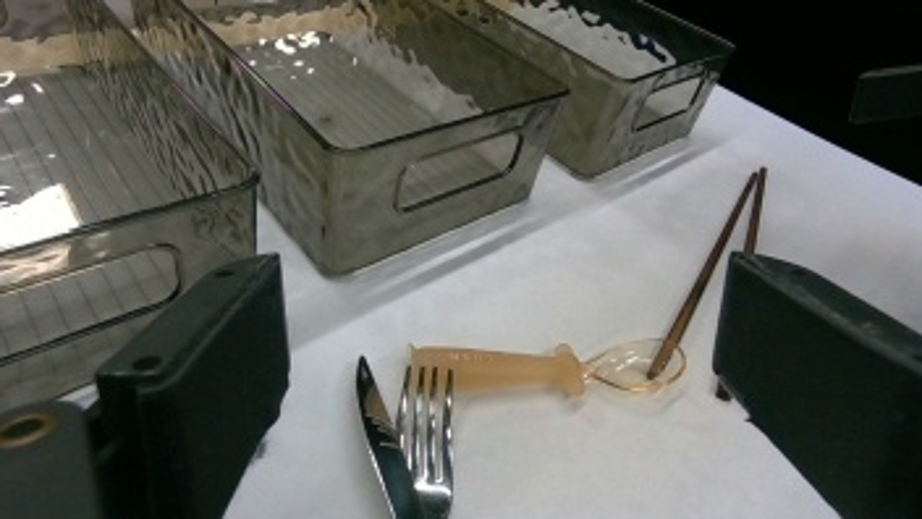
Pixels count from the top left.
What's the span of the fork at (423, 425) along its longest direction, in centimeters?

~5.6 cm

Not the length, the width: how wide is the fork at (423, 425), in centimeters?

~1.9 cm

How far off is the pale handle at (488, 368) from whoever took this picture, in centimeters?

~25.5 cm

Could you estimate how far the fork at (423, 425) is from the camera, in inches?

~9.1 in

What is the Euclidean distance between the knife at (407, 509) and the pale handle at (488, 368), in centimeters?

~7.5 cm

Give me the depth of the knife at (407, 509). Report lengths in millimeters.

~197 mm

